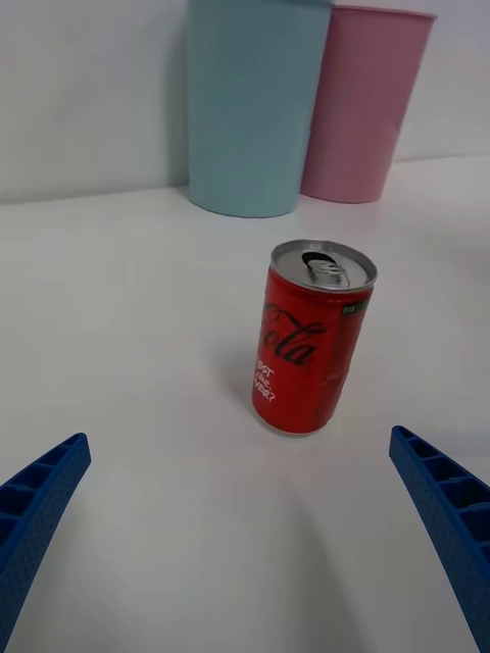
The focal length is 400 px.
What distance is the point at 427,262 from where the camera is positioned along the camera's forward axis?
0.436 m

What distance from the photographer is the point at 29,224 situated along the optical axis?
44.9cm

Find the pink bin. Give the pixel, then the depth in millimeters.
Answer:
(364,101), 501 millimeters

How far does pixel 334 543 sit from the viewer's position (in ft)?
0.619

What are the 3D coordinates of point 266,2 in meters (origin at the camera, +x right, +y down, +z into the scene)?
(0.022, -0.307, 0.374)

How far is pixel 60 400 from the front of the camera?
0.246 m

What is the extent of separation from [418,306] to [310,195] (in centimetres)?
29.7

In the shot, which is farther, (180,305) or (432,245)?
(432,245)

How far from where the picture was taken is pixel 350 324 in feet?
0.628

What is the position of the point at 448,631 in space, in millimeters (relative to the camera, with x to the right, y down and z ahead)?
(84, 124, 163)

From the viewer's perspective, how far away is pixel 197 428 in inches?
9.33

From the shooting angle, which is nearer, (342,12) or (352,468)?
(352,468)

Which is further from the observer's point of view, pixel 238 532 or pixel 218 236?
pixel 218 236

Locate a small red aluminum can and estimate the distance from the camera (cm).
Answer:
(310,352), 19.8 cm

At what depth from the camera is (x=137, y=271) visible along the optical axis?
0.382m

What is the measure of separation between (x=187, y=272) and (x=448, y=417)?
253 millimetres

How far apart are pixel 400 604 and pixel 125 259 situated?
0.350 m

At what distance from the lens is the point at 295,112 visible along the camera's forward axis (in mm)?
450

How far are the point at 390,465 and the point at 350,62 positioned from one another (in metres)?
0.475

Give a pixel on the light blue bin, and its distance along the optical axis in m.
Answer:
(253, 101), 0.428 m
